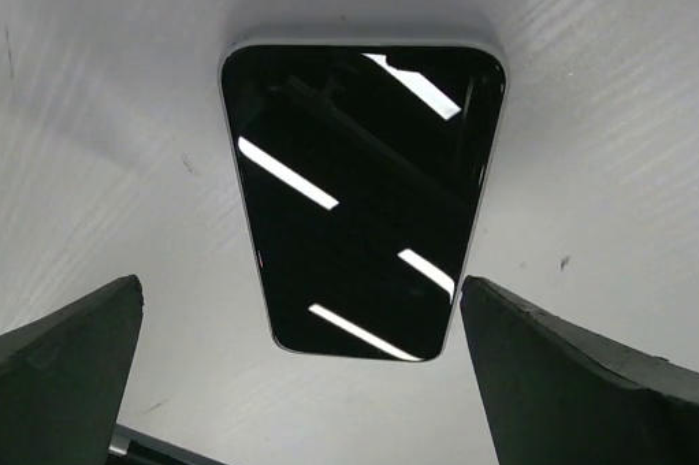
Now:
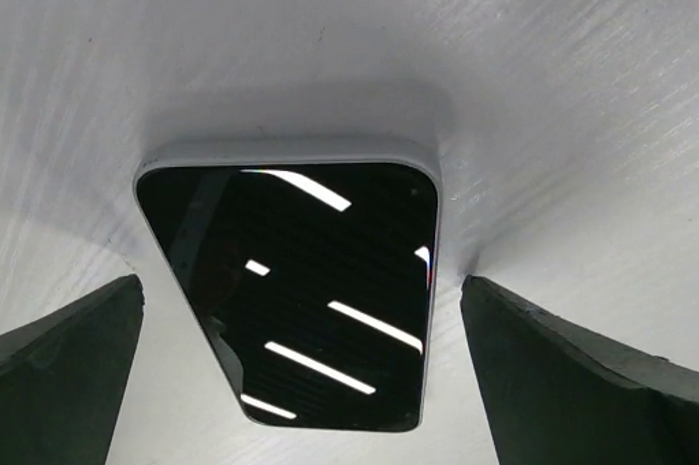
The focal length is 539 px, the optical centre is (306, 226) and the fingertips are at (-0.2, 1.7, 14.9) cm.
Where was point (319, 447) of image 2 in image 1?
[336, 384]
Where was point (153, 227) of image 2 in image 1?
[228, 115]
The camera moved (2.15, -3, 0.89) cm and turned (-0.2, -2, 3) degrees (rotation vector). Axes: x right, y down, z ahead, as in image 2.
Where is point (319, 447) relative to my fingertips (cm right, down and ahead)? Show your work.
Same point in image 1: (336, 384)
Lens distortion: small
With the camera's turn undone = (336, 384) rotated by (0.2, 2, -3) degrees = (363, 380)
Parallax in y = 380 - 447 = -67 px
Pixels from centre = 380 - 226 = 154 px
Depth = (focal length * move down - pixels from centre * move ahead) / parallax = (539 * (-3) - 154 * 0.89) / (-67) = (-1617 - 137.06) / (-67) = -1754.06 / (-67) = 26.2 cm
Right of the camera = (x - centre x) * depth / focal length = (319 - 306) * 26.2 / 539 = 0.6 cm
Down from the camera = (y - centre y) * depth / focal length = (447 - 226) * 26.2 / 539 = 10.7 cm
From the fingertips = (right, down, depth) - fingertips = (0.6, 10.7, 26.2) - (-0.2, 1.7, 14.9) = (0.8, 9.0, 11.3) cm
Is that point where the fingertips would close? no
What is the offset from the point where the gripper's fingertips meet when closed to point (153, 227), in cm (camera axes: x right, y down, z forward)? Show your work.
Same point in image 1: (228, 115)
Lens distortion: small
With the camera's turn undone = (228, 115) rotated by (0.2, 2, -3) degrees = (241, 117)
Parallax in y = 117 - 227 = -110 px
Pixels from centre = 117 - 226 = -109 px
Depth = (focal length * move down - pixels from centre * move ahead) / parallax = (539 * (-3) - (-109) * 0.89) / (-110) = (-1617 - (-97.01)) / (-110) = -1519.99 / (-110) = 13.8 cm
Right of the camera = (x - centre x) * depth / focal length = (153 - 306) * 13.8 / 539 = -3.9 cm
Down from the camera = (y - centre y) * depth / focal length = (227 - 226) * 13.8 / 539 = 0.0 cm
From the fingertips = (right, down, depth) - fingertips = (-3.9, 0.0, 13.8) - (-0.2, 1.7, 14.9) = (-3.7, -1.7, -1.1) cm
Is that point where the fingertips would close? no
